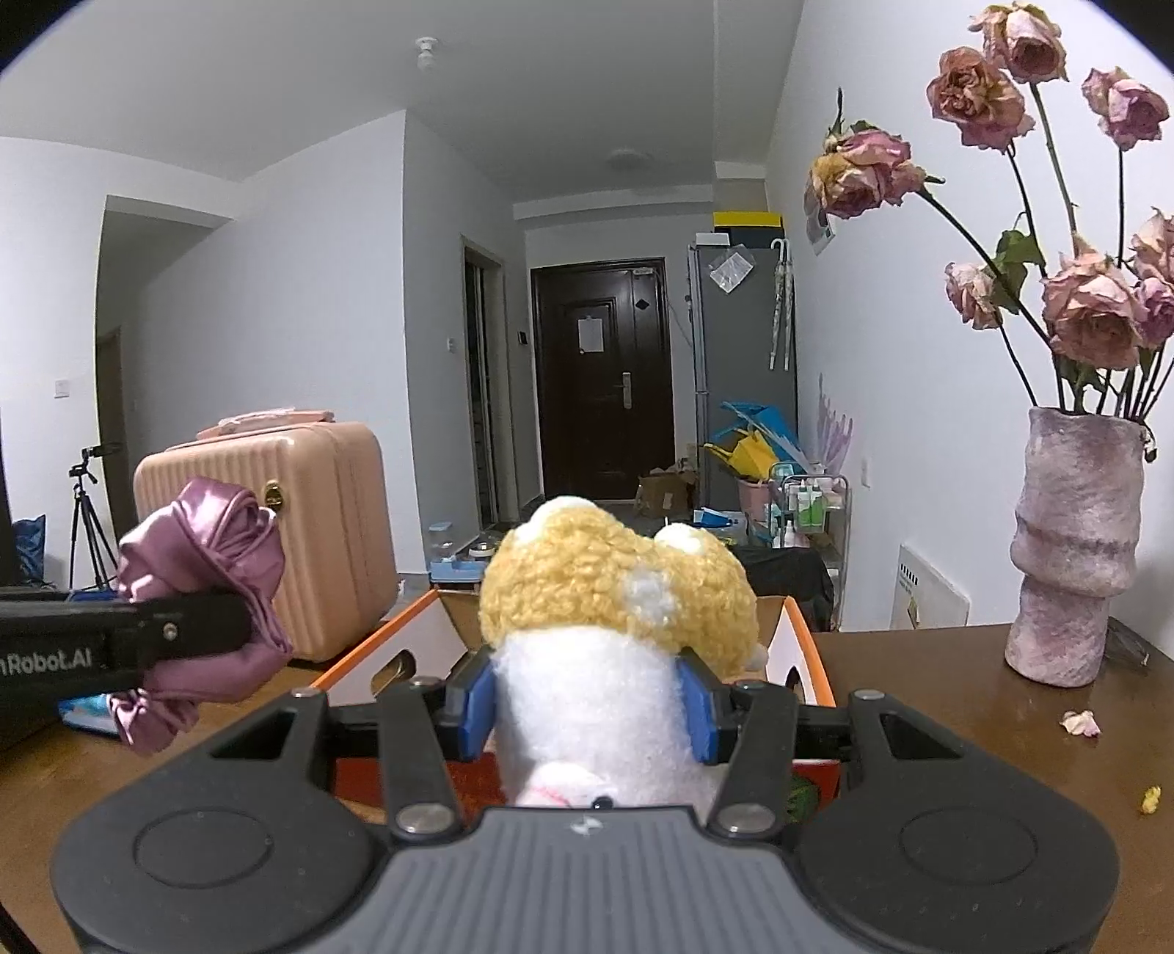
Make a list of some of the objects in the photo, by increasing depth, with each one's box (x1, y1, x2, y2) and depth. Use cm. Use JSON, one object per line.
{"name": "dried pink rose", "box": [811, 129, 926, 219], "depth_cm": 22.1}
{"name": "dried pink rose", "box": [945, 263, 1002, 330], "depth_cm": 36.3}
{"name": "pink suitcase", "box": [134, 422, 398, 661], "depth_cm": 46.0}
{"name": "metal rolling cart", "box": [770, 474, 852, 630], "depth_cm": 174.2}
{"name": "gray refrigerator", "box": [688, 246, 798, 510], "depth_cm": 270.5}
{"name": "dark brown door", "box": [532, 260, 674, 500], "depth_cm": 454.3}

